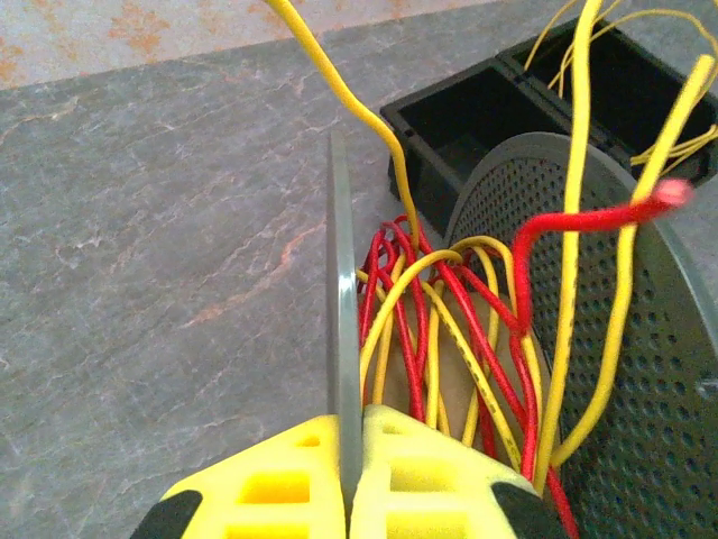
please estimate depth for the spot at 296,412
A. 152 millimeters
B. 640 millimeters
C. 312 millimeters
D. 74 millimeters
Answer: C
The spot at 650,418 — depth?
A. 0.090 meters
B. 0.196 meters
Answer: A
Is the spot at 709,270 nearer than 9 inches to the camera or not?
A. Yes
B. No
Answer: B
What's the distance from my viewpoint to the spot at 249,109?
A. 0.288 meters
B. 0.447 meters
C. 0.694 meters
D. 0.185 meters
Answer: B
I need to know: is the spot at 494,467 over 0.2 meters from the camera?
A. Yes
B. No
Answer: B
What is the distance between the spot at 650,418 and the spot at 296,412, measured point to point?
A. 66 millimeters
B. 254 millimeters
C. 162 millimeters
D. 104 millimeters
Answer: B
